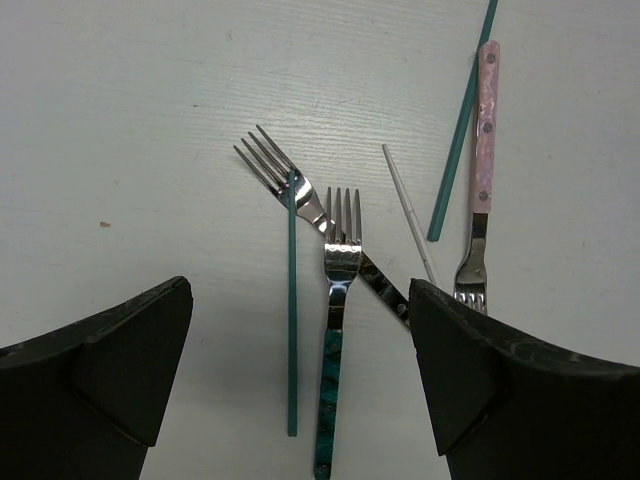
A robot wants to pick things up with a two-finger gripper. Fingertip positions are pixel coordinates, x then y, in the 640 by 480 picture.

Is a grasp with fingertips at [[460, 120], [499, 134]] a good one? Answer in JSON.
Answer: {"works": true}

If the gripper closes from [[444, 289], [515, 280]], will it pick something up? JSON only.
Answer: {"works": false, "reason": "misses"}

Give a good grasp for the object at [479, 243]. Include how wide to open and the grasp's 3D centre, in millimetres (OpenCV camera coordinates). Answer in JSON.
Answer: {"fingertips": [[455, 155], [501, 156]], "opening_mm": 33, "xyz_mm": [116, -62, 274]}

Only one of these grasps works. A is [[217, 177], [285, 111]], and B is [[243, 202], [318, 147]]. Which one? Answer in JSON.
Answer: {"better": "A", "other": "misses"}

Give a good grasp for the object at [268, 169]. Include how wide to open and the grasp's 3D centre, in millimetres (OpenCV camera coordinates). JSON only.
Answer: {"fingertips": [[239, 180], [288, 134]], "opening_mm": 45, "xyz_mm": [-33, -58, 264]}

